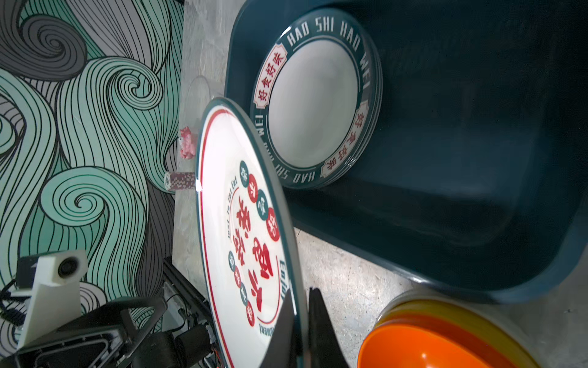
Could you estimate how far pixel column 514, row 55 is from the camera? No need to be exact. about 6 inches
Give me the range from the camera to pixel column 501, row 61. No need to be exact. about 7 inches
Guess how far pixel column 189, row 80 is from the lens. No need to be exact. about 22 inches
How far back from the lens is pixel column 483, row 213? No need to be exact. about 7 inches
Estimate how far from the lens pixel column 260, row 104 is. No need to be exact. about 12 inches
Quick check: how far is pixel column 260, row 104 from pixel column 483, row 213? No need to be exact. about 11 inches
